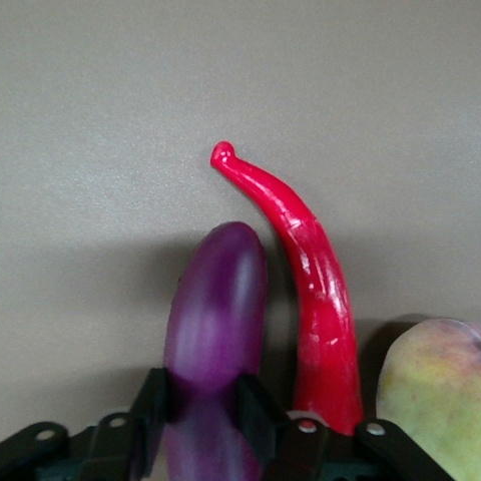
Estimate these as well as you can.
How close are the fingertips to the long glossy purple eggplant @ (216, 320), distance-wise? [cm] Roughly is fine.
=> 4 centimetres
Compute the lateral displacement of the red chili from the center of the fingertips. [cm] Roughly is fine.
=> 5 centimetres right
